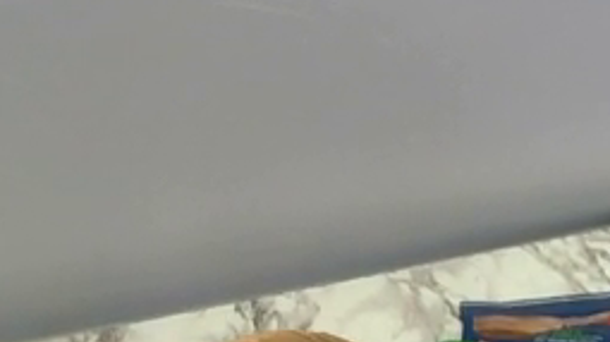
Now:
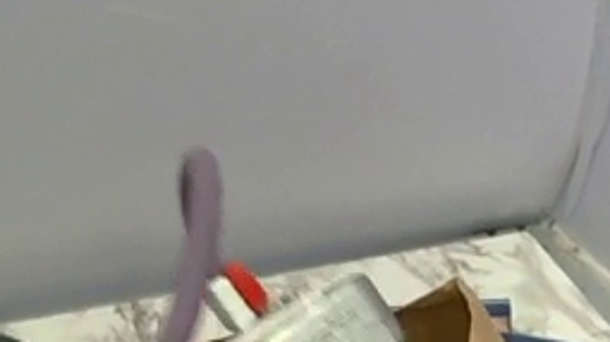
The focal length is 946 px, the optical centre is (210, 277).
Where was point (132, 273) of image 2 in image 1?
[257, 271]
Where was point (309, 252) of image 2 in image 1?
[435, 245]
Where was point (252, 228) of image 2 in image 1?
[372, 222]
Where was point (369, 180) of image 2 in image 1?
[497, 168]
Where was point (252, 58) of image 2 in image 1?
[367, 46]
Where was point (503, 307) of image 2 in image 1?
out of view
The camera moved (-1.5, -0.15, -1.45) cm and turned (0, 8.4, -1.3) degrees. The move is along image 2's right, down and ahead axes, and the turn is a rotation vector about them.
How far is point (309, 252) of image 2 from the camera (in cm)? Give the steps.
Match in image 1: (435, 245)
Lens distortion: small
Without the rotation = (435, 245) rotated by (0, -8.4, 1.3) degrees = (293, 249)
Shift in x = 293 − 309 = -16 px
Pixels from centre = 293 − 210 = 83 px
Depth = (focal length × move right − pixels from centre × move ahead) / shift = (946 × (-1.5) − 83 × (-1.45)) / (-16) = (-1419 − (-120.35)) / (-16) = -1298.65 / (-16) = 81.2 cm
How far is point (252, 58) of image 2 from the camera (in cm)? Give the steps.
Match in image 1: (367, 46)
Lens distortion: small
Without the rotation = (367, 46) rotated by (0, -8.4, 1.3) degrees = (232, 51)
Shift in x = 232 − 252 = -20 px
Pixels from centre = 232 − 210 = 22 px
Depth = (focal length × move right − pixels from centre × move ahead) / shift = (946 × (-1.5) − 22 × (-1.45)) / (-20) = (-1419 − (-31.9)) / (-20) = -1387.1 / (-20) = 69.4 cm
